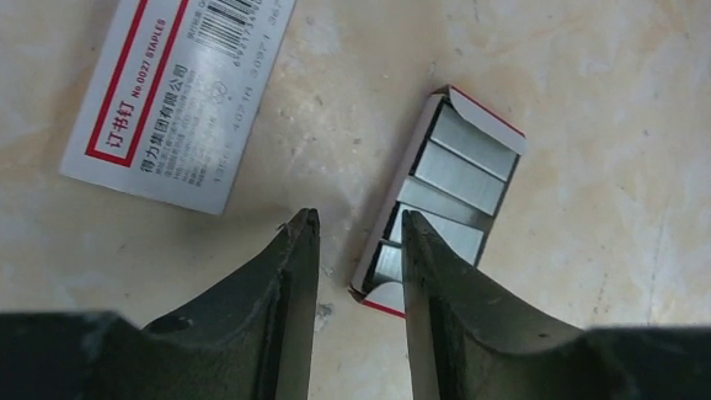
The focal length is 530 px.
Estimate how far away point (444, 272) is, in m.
0.098
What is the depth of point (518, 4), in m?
0.189
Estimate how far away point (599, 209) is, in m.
0.221
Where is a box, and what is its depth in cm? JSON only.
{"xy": [171, 102], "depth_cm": 12.7}
